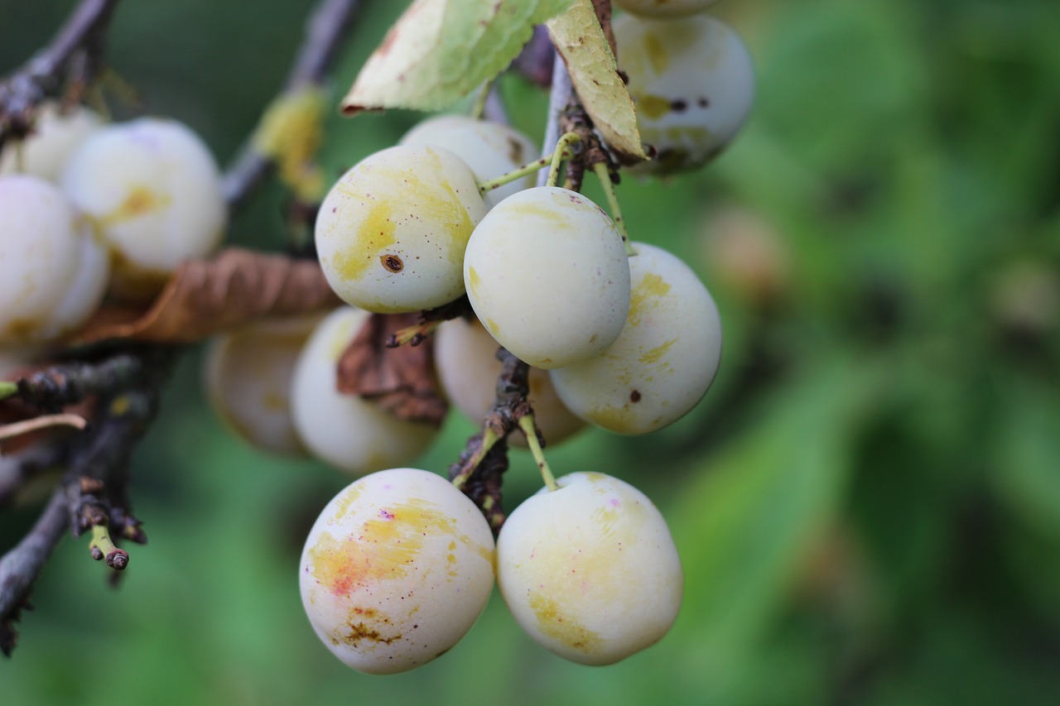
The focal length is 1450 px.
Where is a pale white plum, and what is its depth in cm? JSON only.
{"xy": [397, 570], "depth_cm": 21.0}
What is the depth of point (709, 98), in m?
0.259
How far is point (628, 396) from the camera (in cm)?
22.2
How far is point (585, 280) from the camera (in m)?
0.201
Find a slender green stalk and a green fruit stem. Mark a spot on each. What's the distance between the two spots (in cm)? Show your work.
Slender green stalk: at (614, 206), depth ≈ 22.0 cm
Green fruit stem: at (534, 166), depth ≈ 21.5 cm
Difference across the image ≈ 1.3 cm
Depth difference = 22.0 - 21.5 = 0.5 cm
Distance = √(difference across the image² + depth difference²) = √(1.3² + 0.5²) = 1.4 cm
